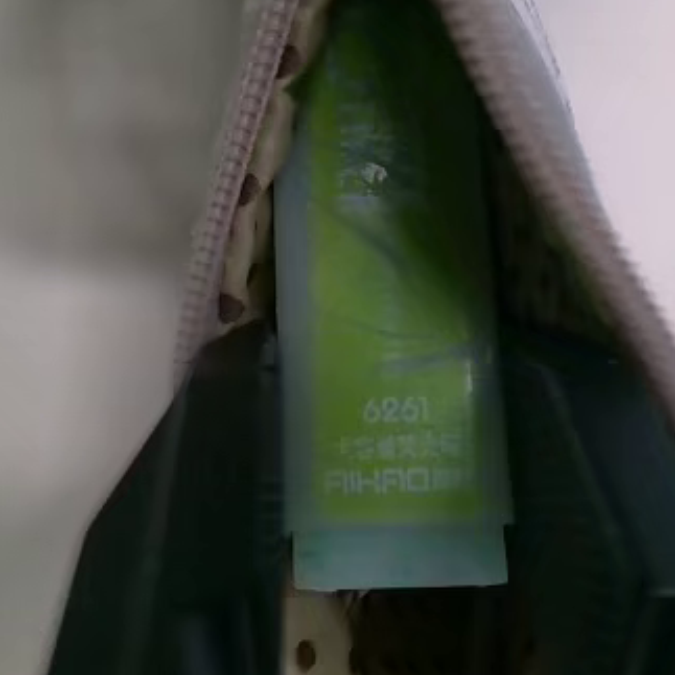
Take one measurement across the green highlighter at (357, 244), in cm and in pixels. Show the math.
Physical span ≈ 2.3 cm
Opposite edges: (276, 248), (489, 239)
Apparent span = √((489 − 276)² + (248 − 239)²) = 213 px
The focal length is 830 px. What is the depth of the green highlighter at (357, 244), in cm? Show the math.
Depth = focal length × physical span ÷ apparent span = 830 × 2.3 ÷ 213 = 9.0 cm
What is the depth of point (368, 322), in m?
0.089
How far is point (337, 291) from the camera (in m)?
0.089
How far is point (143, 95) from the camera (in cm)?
13.3
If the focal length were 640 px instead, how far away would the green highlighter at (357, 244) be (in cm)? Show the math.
Depth = focal length × physical span ÷ apparent span = 640 × 2.3 ÷ 213 = 6.9 cm
